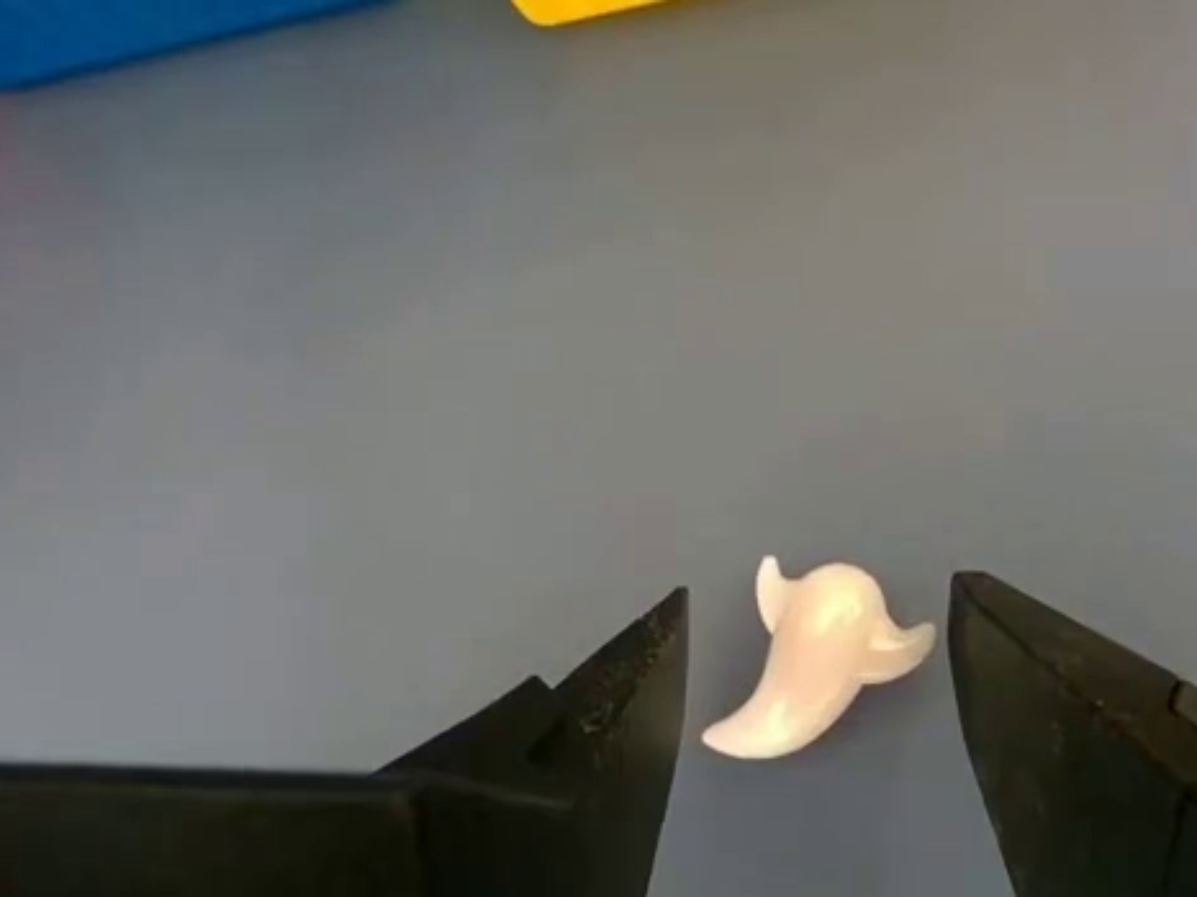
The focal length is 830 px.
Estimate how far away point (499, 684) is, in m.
0.125
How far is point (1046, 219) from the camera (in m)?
0.130
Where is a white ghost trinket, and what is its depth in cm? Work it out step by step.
Pixel: (838, 651)
Opposite edges: (799, 748), (858, 568)
Span in pixels = √((858 - 799)² + (748 - 568)²) = 189 px
Physical span ≈ 2.5 cm
Distance = focal length · physical span / span in pixels = 830 · 2.5 / 189 = 11.0 cm
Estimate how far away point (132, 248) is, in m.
0.152
